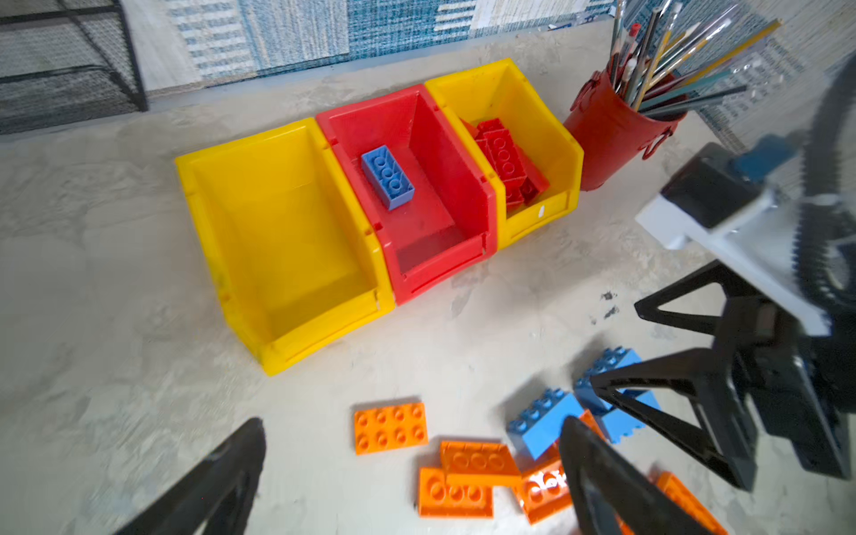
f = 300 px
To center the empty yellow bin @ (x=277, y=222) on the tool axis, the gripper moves 13.8 cm left and 2.4 cm down.
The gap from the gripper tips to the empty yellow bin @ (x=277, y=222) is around 27.9 cm.
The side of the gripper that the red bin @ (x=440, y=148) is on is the right.
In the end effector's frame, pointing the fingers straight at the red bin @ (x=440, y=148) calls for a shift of 3.5 cm right and 4.1 cm up.
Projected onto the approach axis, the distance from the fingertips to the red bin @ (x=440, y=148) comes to 27.3 cm.
